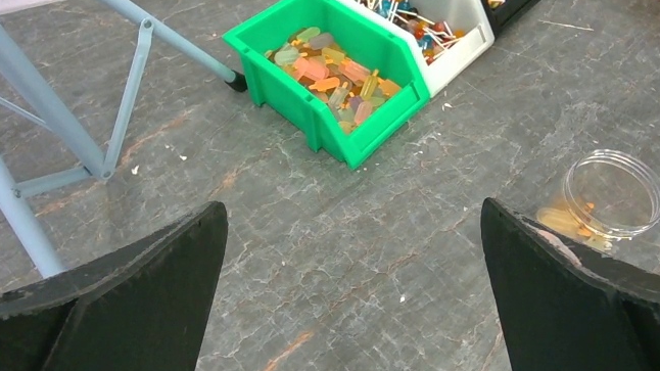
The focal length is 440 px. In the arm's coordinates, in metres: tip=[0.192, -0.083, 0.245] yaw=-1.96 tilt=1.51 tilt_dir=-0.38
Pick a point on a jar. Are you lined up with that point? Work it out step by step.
Jar: at (604, 207)
Spot straight below the gripper: (357, 356)
Offset right in the picture ≈ 0.200 m
Offset up in the picture ≈ 0.098 m
Picture right, in the arm's axes = (cos(yaw), sin(yaw)) = (cos(-1.96), sin(-1.96)) = (-0.379, -0.925)
Picture up, in the arm's axes = (-sin(yaw), cos(yaw)) = (0.925, -0.379)
Move = offset right × picture right + offset up × picture up = 0.200 × (-0.379, -0.925) + 0.098 × (0.925, -0.379) = (0.015, -0.222) m
Target = tip + move = (0.192, -0.083) + (0.015, -0.222) = (0.207, -0.305) m
Distance to move = √(0.015² + (-0.222)²) = 0.223 m
Lined up (within 0.02 m)? 0.223 ≥ 0.02, so no
